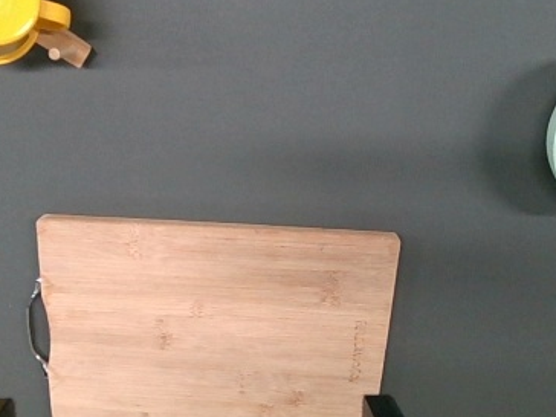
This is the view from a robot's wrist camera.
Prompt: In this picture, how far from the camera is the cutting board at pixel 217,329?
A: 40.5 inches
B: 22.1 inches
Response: B

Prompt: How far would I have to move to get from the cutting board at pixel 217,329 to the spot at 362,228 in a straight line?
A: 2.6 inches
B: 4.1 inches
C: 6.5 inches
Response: C

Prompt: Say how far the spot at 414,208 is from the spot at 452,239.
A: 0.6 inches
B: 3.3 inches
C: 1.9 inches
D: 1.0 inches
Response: C

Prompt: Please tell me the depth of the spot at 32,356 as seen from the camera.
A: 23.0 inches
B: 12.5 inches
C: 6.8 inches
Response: A

